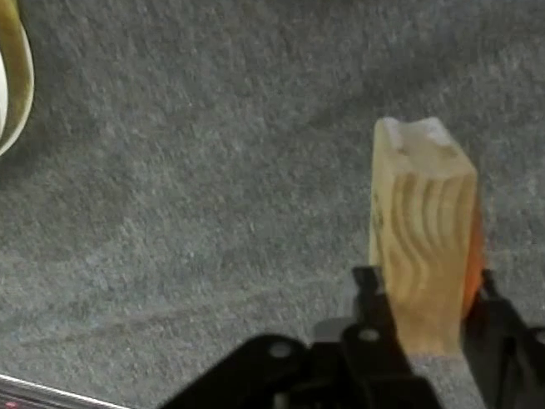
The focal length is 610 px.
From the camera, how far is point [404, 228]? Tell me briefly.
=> 15.4 cm or so.
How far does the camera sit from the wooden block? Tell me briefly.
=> 15.2 cm from the camera.
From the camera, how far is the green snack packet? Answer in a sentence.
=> I don't see any green snack packet in this image.
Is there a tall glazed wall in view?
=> no
